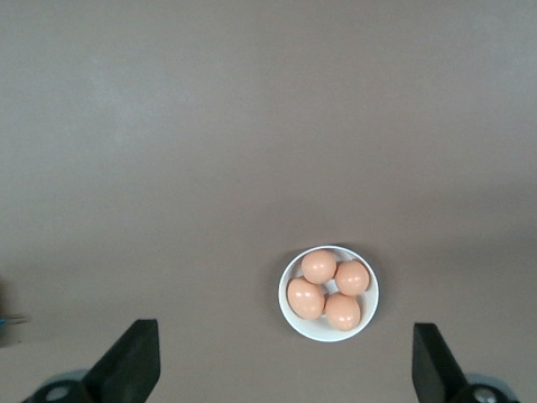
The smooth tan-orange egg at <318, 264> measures 40 millimeters across.
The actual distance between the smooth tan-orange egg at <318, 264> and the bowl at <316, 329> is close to 91 millimeters.
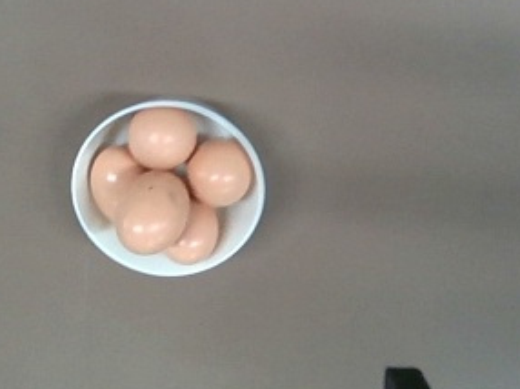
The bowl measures 121 millimeters across.
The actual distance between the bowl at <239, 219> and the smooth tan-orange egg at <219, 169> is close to 47 millimeters.
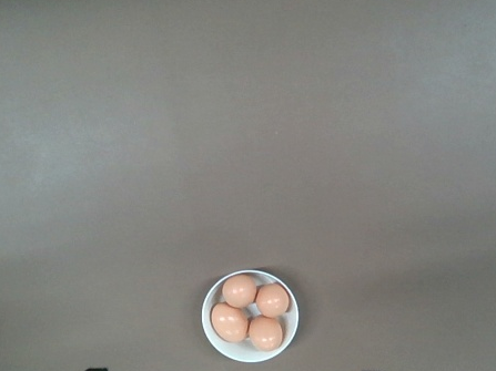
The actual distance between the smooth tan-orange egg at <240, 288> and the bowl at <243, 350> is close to 90 millimeters.
